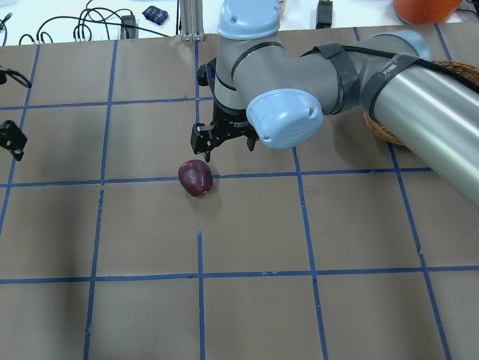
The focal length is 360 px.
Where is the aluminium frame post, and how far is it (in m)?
(191, 11), 0.977 m
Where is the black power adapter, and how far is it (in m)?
(129, 28), 1.172 m
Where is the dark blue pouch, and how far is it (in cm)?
(156, 16), 120.9 cm
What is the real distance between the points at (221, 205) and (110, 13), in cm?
83.0
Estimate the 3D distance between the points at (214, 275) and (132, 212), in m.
0.246
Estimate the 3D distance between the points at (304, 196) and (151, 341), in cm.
47.4
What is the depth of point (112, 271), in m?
0.799
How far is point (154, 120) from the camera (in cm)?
96.0
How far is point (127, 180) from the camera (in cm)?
89.7
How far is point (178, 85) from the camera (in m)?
1.004
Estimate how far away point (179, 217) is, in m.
0.840
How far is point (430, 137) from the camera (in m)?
0.337
